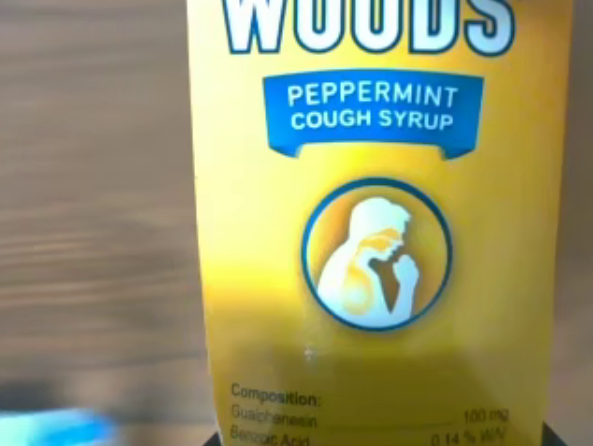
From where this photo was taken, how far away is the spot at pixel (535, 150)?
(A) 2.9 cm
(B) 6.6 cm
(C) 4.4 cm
B

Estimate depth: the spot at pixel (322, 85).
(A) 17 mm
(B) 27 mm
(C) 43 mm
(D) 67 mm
D

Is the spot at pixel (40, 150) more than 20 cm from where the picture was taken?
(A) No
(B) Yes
B

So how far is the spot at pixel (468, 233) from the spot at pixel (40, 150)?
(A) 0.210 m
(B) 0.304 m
B

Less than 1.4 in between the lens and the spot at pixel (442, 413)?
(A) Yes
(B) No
B

